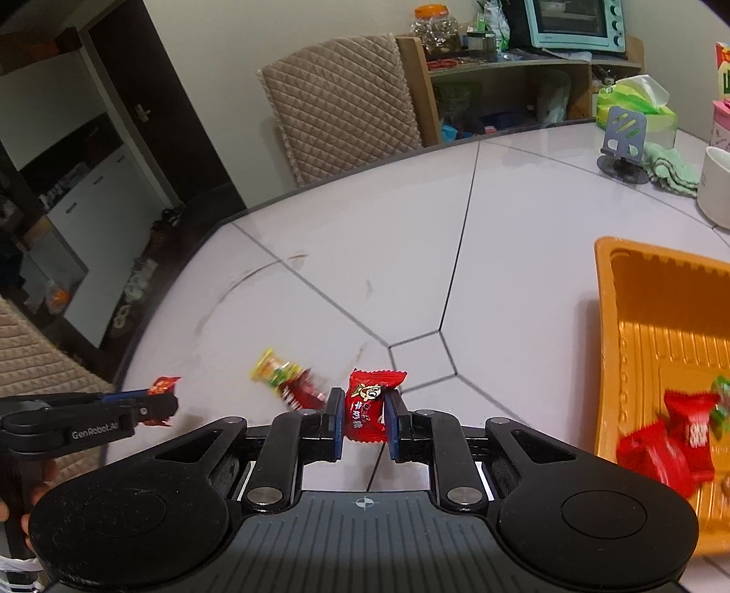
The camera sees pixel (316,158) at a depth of 103.3cm.
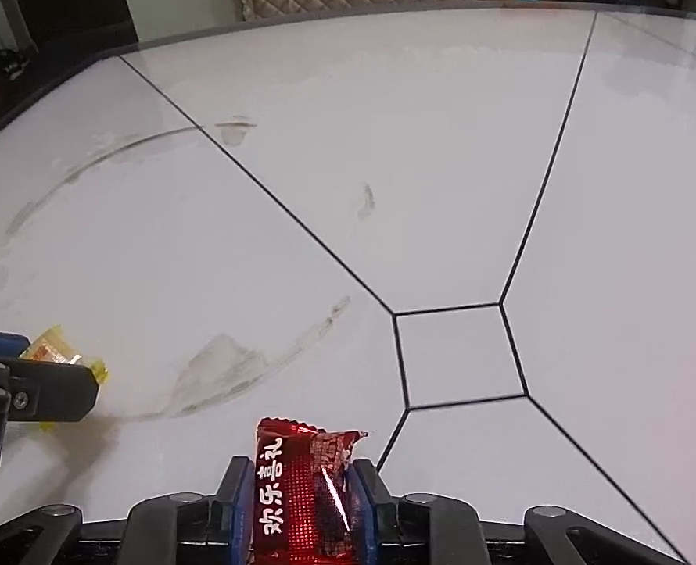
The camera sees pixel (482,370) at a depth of 21.7cm.
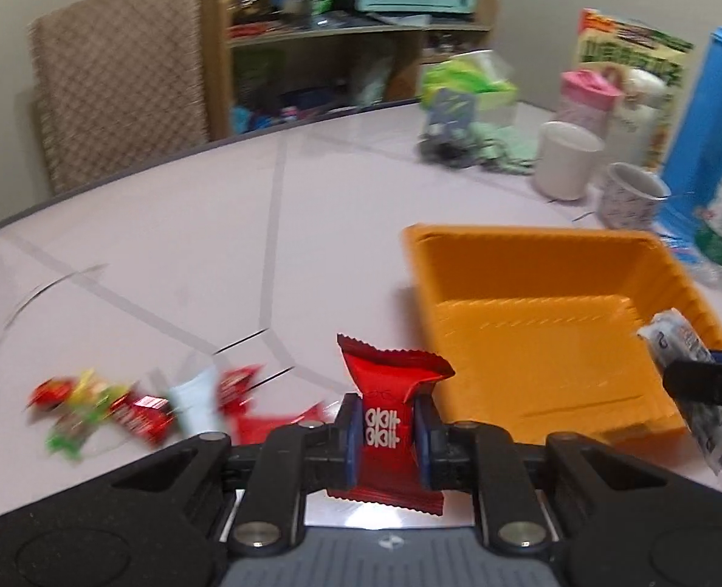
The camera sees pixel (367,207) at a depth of 51.2cm.
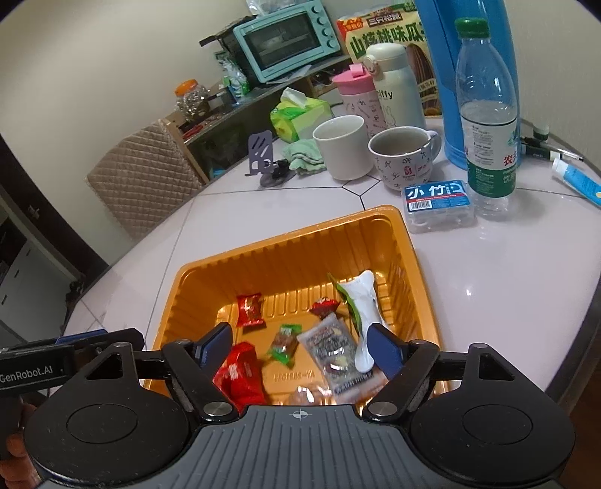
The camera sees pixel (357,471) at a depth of 3.9cm.
